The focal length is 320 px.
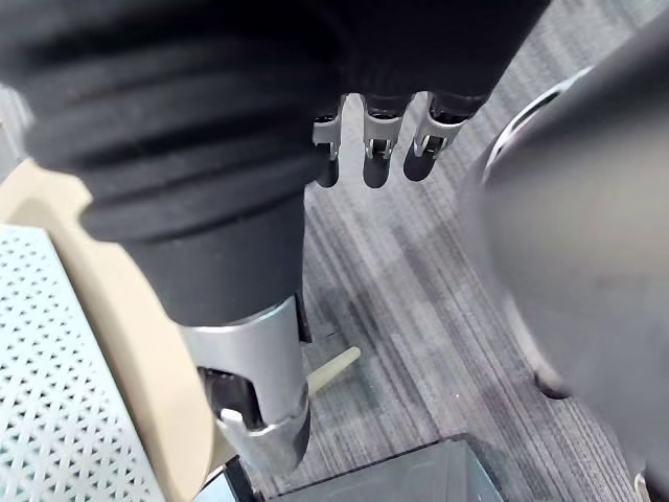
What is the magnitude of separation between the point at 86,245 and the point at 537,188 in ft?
1.074

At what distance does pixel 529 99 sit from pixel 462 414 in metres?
0.517

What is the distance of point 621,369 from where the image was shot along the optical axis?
6.58 inches

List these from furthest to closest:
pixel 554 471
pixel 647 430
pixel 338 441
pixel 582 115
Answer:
pixel 338 441, pixel 554 471, pixel 647 430, pixel 582 115

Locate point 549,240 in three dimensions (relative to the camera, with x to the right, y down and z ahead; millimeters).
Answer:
(118, -11, 166)

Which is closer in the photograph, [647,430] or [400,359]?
[647,430]

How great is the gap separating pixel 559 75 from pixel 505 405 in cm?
51.7

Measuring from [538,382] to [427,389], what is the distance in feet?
0.559

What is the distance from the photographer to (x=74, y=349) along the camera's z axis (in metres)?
0.249

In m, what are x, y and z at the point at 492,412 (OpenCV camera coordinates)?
(0.275, 0.247, 0.513)

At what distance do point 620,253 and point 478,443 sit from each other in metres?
0.510

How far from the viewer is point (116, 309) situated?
25.9cm

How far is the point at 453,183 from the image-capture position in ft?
1.728

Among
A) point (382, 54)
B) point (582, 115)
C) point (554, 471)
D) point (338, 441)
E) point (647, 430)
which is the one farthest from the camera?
point (338, 441)

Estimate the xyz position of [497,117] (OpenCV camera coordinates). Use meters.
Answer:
(0.274, -0.229, 0.501)

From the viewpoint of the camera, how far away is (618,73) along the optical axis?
0.300 feet

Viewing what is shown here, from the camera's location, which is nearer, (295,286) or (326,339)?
(295,286)

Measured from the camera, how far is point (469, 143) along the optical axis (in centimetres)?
51.6

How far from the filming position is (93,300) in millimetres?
265

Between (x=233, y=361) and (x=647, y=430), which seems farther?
(x=647, y=430)

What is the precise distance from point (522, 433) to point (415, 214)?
0.392 meters

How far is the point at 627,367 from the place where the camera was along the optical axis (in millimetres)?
163

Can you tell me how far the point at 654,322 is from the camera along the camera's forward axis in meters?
0.141
